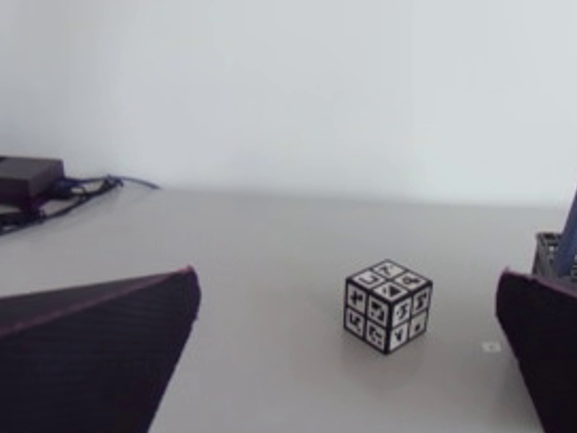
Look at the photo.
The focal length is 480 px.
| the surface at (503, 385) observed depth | 38 centimeters |
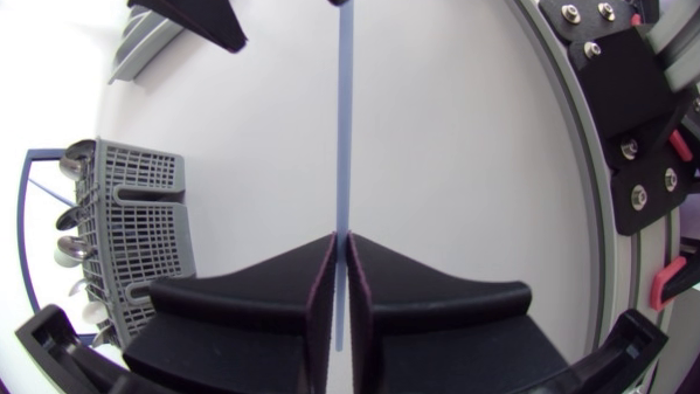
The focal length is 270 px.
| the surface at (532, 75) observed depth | 14 centimeters |
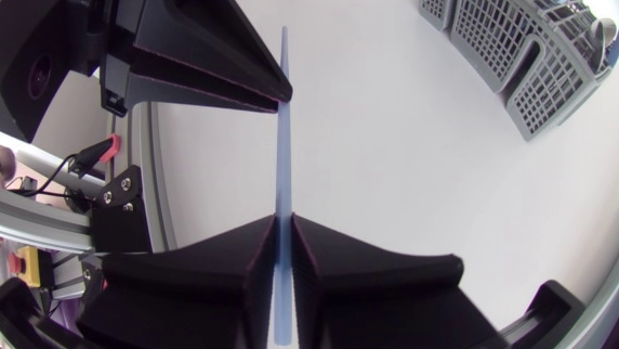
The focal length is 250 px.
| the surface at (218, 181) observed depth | 24 centimeters |
